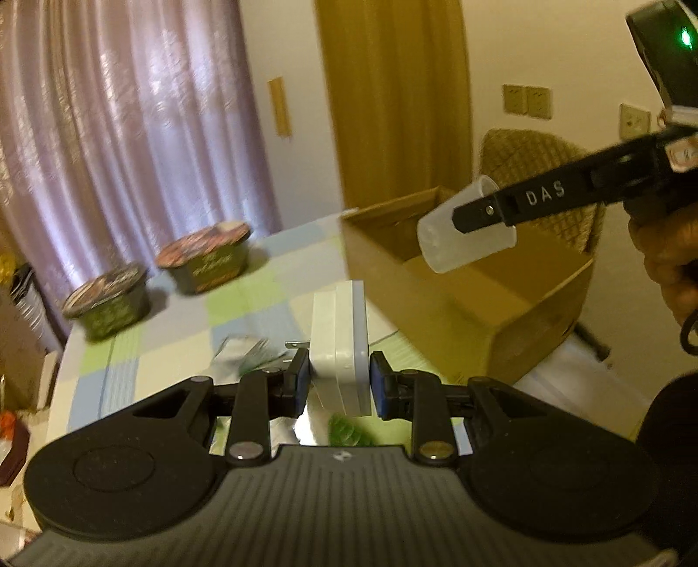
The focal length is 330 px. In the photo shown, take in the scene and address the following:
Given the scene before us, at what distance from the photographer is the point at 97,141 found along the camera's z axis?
1.05 meters

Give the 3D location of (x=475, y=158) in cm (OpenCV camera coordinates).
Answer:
(45.0, -40.7, 98.7)

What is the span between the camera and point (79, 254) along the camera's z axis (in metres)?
1.18

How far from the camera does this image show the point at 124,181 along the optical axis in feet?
3.98

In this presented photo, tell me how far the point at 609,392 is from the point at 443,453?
0.42 meters

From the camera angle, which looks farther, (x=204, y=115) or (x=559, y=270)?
(x=204, y=115)

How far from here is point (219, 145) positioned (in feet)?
4.47

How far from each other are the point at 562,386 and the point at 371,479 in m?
0.40

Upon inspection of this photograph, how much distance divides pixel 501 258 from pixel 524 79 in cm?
61.1

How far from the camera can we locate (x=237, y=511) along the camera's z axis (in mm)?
43

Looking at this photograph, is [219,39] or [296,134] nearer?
[296,134]

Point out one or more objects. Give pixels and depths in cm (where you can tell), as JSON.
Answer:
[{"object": "open cardboard box", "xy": [471, 301]}, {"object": "checked tabletop", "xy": [183, 332], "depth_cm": 52.4}]

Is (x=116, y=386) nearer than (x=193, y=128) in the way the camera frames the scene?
Yes

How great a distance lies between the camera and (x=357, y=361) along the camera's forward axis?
13.5 centimetres

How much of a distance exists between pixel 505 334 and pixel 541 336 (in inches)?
3.66

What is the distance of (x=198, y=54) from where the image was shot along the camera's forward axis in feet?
3.63

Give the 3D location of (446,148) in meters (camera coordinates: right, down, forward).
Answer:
(0.331, -0.413, 0.942)

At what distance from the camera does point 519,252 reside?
0.45 meters
